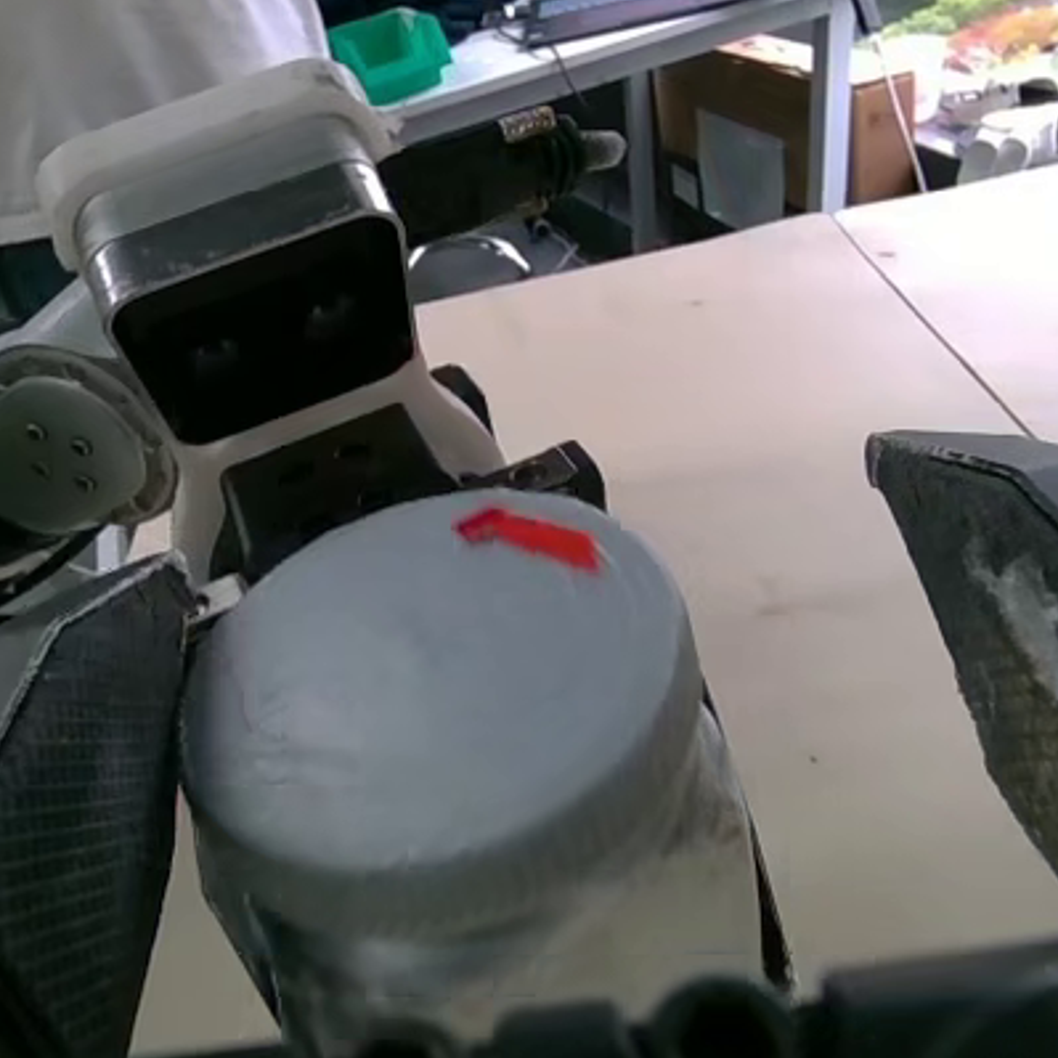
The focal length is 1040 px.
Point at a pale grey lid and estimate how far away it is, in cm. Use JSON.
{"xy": [436, 719], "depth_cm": 8.8}
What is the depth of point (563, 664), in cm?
8.9
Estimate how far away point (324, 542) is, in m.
0.115
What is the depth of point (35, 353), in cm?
25.6
